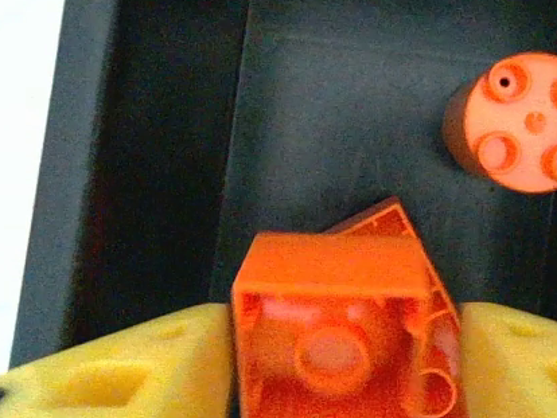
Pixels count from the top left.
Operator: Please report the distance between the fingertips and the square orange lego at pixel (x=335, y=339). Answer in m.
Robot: About 0.007 m
